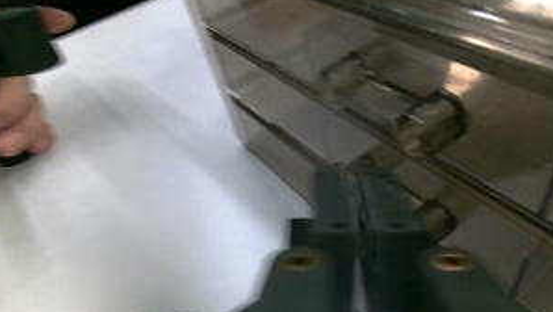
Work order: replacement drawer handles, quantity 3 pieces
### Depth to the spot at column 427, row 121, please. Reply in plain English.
About 7.0 cm from the camera.

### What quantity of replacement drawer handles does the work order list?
The work order lists 3 pieces.

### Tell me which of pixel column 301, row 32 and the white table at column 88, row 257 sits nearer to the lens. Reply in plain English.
Going with pixel column 301, row 32.

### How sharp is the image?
Blurry and low resolution

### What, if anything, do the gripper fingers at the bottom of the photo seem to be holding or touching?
Possibly a clear handle; it's hard to tell

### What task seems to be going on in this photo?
The gripper seems to be opening or closing a clear drawer.

